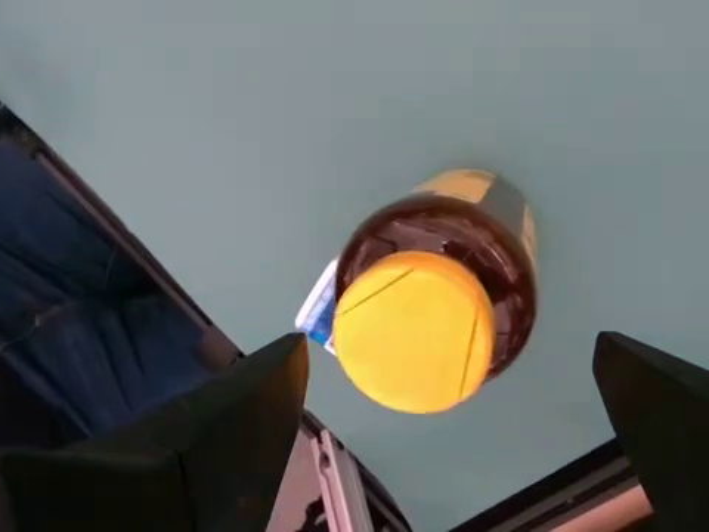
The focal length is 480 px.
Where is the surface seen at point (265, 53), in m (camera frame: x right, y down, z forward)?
(-0.048, -0.117, 0.270)

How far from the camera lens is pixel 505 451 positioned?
0.293 metres

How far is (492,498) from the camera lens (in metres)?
0.307

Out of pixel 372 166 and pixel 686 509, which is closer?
pixel 686 509

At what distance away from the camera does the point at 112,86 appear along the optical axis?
1.005 feet

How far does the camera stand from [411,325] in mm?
131

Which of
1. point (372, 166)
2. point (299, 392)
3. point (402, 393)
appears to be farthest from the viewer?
point (372, 166)

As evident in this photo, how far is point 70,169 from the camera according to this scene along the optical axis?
34.3 centimetres

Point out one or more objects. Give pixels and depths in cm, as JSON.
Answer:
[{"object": "yellow cap", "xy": [432, 319], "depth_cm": 12.9}]

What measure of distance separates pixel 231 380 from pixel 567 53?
0.223 m

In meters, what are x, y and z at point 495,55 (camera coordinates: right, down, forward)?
(0.071, -0.105, 0.233)

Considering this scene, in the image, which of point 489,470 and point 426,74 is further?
point 489,470

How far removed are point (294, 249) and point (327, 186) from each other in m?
0.045

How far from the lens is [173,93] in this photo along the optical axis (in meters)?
0.295

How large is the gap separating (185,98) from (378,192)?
0.423ft

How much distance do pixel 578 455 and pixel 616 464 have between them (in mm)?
22

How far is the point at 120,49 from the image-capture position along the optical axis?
29.7 cm

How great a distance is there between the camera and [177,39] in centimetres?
28.2
